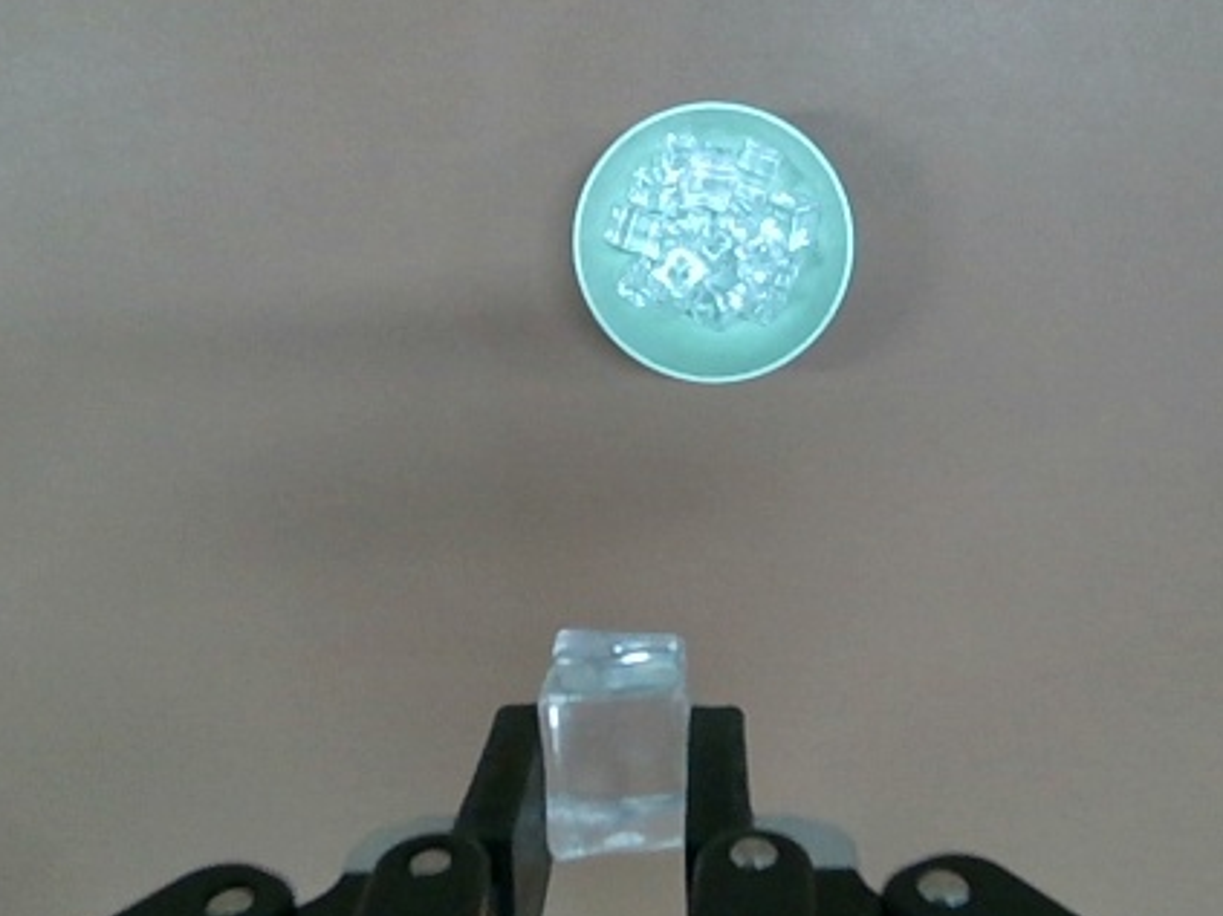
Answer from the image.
width of the bowl? (in millimeters) about 140 mm
How big is the ice at (611,703) along its longest side? (in millimeters) about 31 mm
Would you mind estimating how wide the ice at (611,703) is? (in millimeters) about 19 mm
Which has the larger distance to the camera, the ice at (611,703) or the bowl? the bowl
